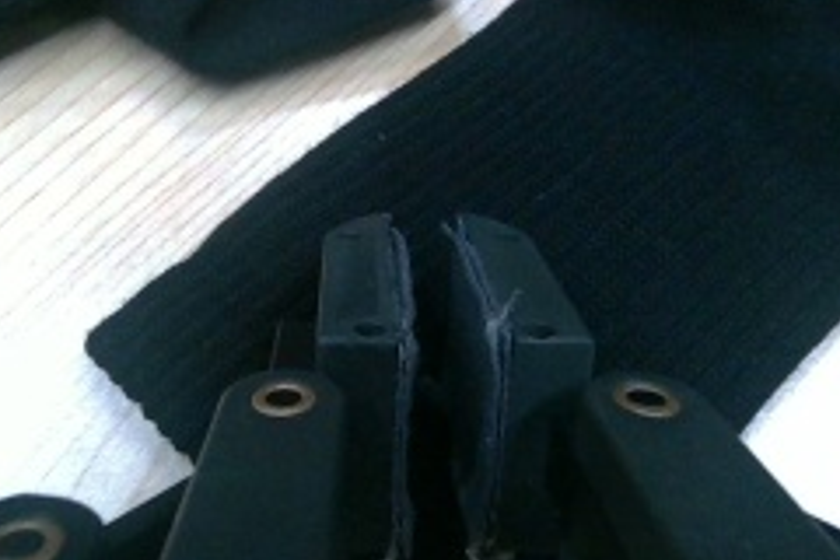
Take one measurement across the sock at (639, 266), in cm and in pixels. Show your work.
Real span ≈ 6.8 cm
Edge pixels: (472, 44), (750, 413)
Span in pixels = √((750 − 472)² + (413 − 44)²) = 462 px
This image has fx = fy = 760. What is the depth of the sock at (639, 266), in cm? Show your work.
Depth = focal length × real span / span in pixels = 760 × 6.8 / 462 = 11.2 cm
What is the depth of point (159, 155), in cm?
13.1
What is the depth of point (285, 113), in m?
0.134
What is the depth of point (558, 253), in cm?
10.1
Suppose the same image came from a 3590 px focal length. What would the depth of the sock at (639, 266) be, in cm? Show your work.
Depth = focal length × real span / span in pixels = 3590 × 6.8 / 462 = 52.8 cm
